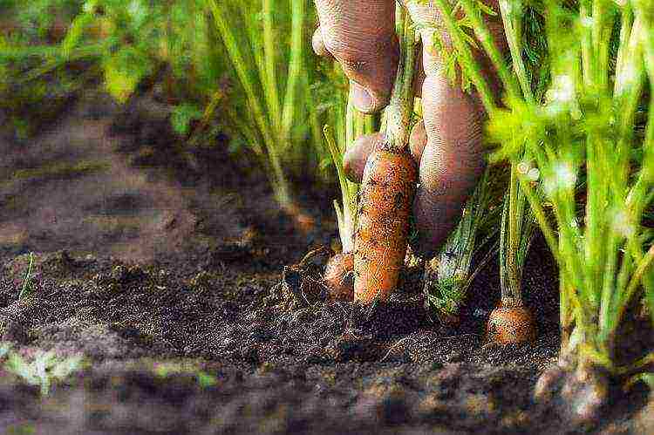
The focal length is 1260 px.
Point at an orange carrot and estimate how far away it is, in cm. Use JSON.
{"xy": [382, 222], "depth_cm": 60.4}
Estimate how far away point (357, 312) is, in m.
0.594
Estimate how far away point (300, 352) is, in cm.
56.5
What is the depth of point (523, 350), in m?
0.569
